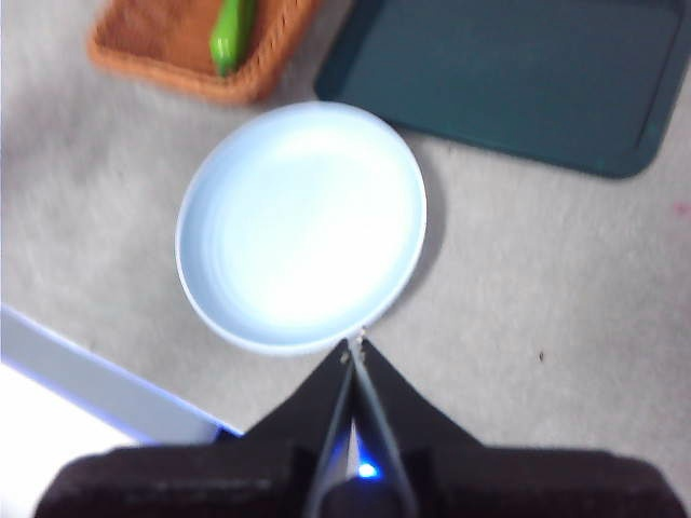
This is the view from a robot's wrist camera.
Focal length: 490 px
**Question:** How much further away from here is the dark tray located at (x=518, y=76) than the spot at pixel (x=510, y=398)? Answer in mm.
**Answer:** 64 mm

**Question:** Tell me the distance from the viewpoint to the empty blue plate located at (x=303, y=221). Answer in mm.
**Answer:** 388 mm

**Question:** Which one is closer up, the spot at pixel (x=651, y=107) or the spot at pixel (x=125, y=346)?
**Answer:** the spot at pixel (x=651, y=107)

